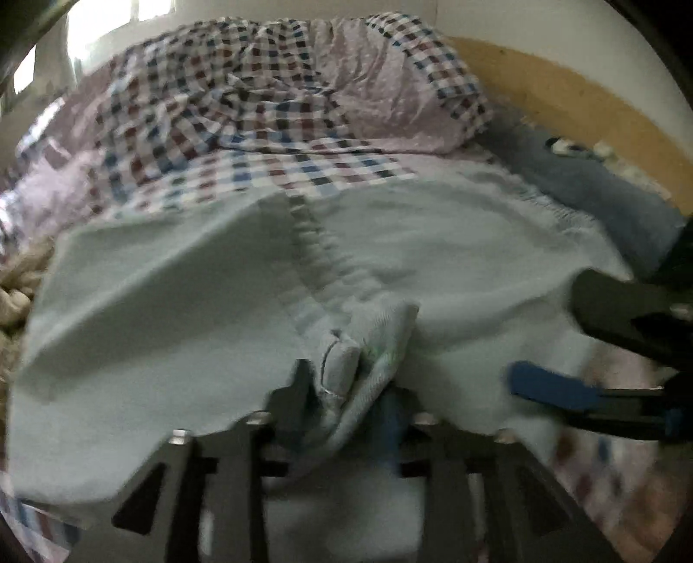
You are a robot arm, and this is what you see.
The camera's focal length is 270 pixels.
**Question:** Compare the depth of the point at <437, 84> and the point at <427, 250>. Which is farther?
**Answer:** Probably the point at <437, 84>.

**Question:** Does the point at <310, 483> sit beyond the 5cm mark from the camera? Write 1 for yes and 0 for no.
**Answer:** 1

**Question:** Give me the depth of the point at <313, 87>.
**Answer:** Roughly 47cm from the viewpoint.

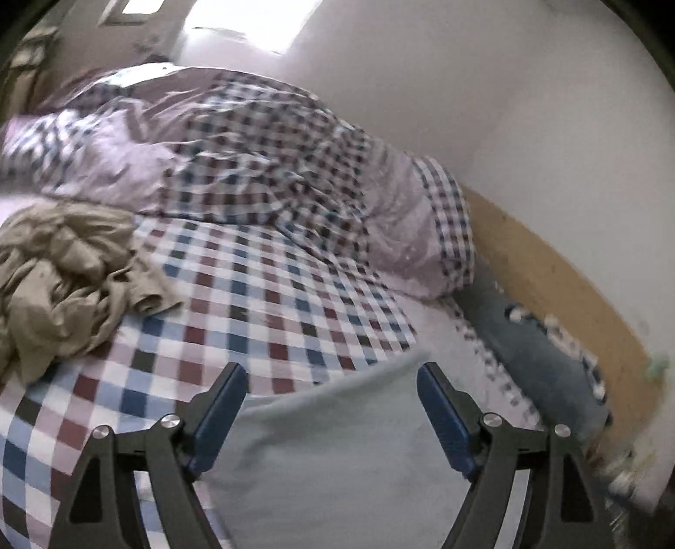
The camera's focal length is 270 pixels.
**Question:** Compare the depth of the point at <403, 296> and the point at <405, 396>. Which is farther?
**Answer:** Probably the point at <403, 296>.

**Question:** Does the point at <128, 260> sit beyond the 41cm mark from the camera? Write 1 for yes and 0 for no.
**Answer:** 0

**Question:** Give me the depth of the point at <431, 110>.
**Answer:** Roughly 114cm from the viewpoint.

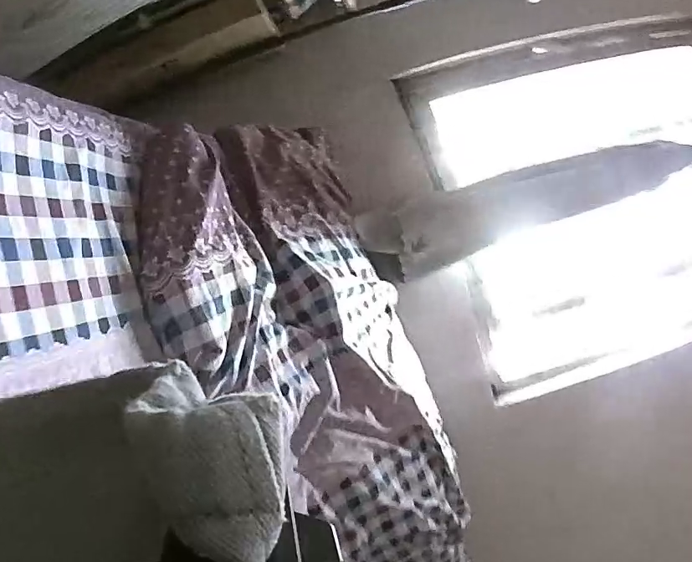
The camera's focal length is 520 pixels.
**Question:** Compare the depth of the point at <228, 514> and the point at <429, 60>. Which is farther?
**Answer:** Probably the point at <429, 60>.

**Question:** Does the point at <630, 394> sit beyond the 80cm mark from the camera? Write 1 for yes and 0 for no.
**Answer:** 1

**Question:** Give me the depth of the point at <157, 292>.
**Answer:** Roughly 65cm from the viewpoint.

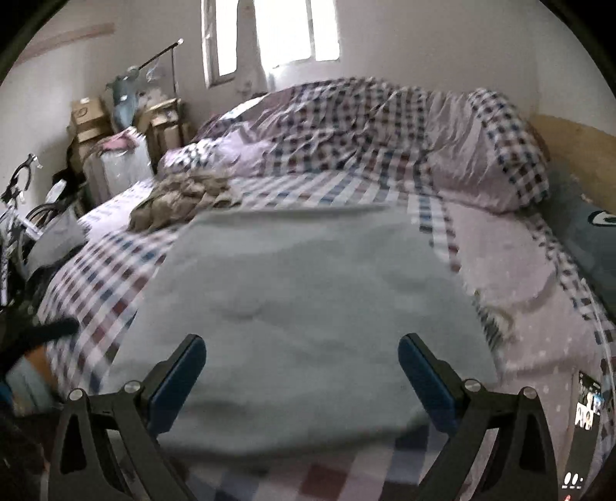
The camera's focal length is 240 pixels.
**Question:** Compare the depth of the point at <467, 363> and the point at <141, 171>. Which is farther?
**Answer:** Probably the point at <141, 171>.

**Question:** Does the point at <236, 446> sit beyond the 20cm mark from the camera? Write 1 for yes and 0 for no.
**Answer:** 0

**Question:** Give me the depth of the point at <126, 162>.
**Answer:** Roughly 106cm from the viewpoint.

